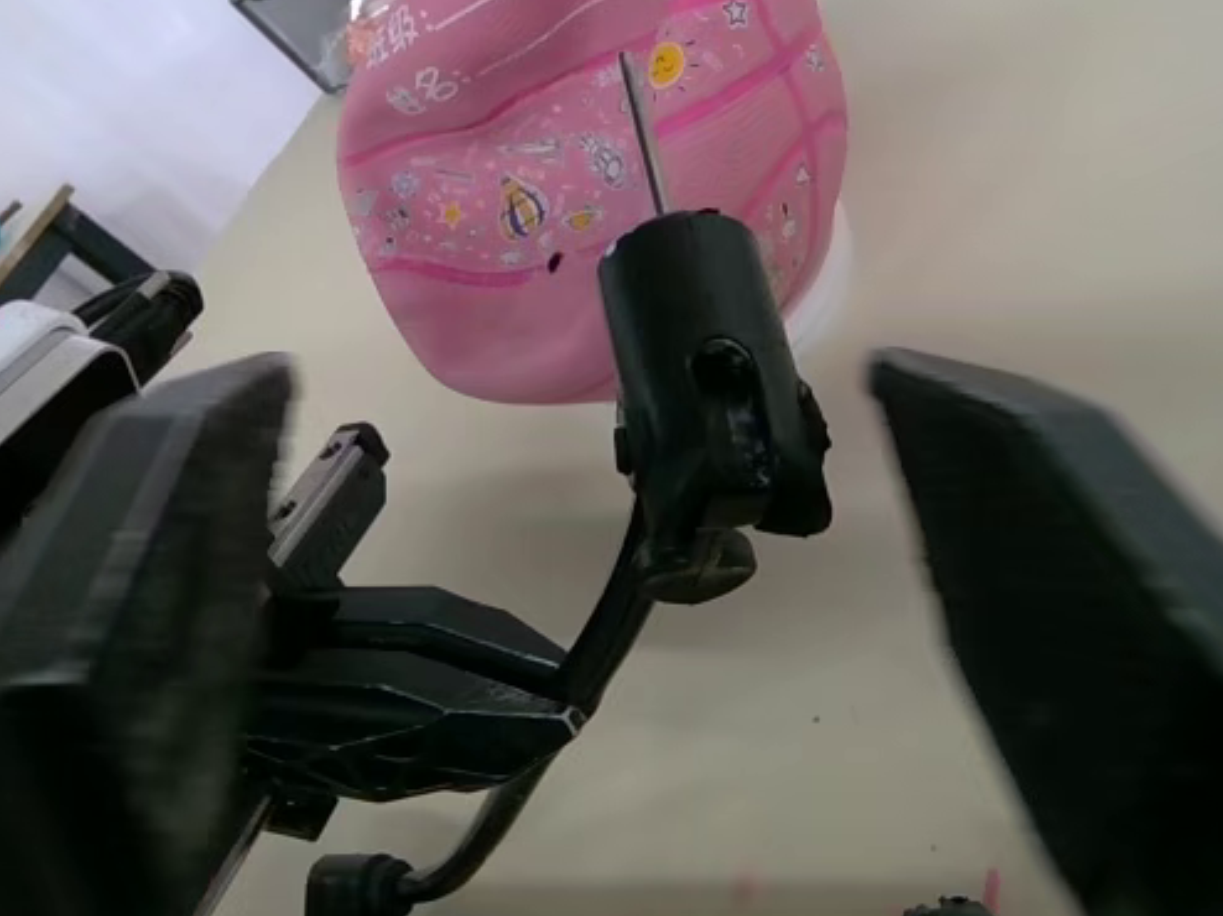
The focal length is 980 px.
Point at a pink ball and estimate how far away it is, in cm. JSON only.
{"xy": [488, 154], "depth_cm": 32.7}
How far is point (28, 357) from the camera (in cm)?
17.8
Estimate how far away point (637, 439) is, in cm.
10.5
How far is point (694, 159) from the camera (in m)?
0.247
